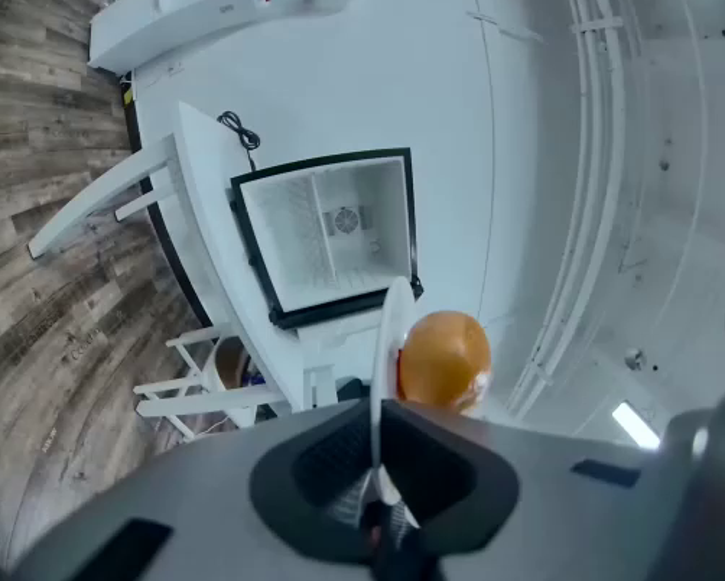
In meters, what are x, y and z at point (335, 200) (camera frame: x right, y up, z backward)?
(-0.095, 0.313, -0.726)

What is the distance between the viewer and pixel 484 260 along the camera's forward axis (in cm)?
153.9

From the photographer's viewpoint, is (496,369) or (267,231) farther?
(496,369)

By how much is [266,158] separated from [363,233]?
0.477m

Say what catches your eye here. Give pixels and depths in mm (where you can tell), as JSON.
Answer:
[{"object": "fridge", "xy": [331, 226], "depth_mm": 765}, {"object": "plate", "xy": [390, 336]}]

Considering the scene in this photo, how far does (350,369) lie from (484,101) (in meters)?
2.121

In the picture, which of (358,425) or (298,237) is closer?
(358,425)

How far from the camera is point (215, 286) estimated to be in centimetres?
45.7

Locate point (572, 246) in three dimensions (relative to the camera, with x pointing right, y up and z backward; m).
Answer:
(1.655, 0.362, -1.270)

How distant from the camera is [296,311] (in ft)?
2.144

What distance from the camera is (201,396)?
0.669 metres

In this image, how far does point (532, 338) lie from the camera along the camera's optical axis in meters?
1.948

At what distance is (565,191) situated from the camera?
1316mm

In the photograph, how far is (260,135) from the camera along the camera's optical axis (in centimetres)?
68.6

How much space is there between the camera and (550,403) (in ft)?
6.613

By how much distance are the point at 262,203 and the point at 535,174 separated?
6.012 feet

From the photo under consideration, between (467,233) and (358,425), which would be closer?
(358,425)

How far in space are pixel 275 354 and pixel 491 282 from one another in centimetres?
174.9
